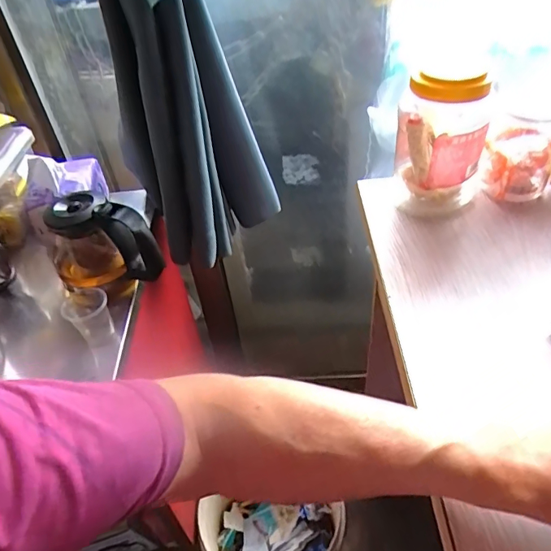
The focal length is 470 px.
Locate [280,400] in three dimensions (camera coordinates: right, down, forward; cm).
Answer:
(0.4, 8.7, 32.5)

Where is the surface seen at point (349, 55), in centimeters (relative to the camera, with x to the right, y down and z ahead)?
(13.4, -40.2, 85.6)

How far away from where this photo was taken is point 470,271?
506 mm

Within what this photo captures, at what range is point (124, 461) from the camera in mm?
253

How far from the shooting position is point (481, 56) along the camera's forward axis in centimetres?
95.8

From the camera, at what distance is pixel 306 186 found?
1.257 m

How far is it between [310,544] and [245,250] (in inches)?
29.85

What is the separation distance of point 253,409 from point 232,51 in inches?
28.04

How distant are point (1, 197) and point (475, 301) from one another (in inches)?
27.40

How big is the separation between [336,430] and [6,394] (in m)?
0.200

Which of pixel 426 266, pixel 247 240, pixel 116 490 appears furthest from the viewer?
pixel 247 240

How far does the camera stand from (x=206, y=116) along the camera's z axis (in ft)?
1.745

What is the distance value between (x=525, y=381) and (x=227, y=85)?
1.402 feet

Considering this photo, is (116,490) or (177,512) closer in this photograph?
(116,490)

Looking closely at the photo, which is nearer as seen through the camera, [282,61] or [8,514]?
[8,514]

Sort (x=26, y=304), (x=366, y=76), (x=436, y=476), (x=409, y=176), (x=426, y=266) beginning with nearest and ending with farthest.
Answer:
1. (x=436, y=476)
2. (x=426, y=266)
3. (x=409, y=176)
4. (x=26, y=304)
5. (x=366, y=76)

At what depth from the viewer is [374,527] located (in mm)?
1085

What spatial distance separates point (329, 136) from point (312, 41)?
0.816 feet

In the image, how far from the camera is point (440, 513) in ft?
1.081

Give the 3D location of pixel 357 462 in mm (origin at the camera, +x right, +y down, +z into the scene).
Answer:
(54, 125, 312)

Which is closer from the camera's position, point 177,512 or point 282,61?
point 177,512

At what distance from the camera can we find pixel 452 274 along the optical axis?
1.682ft

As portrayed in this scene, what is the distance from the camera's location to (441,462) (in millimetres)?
299
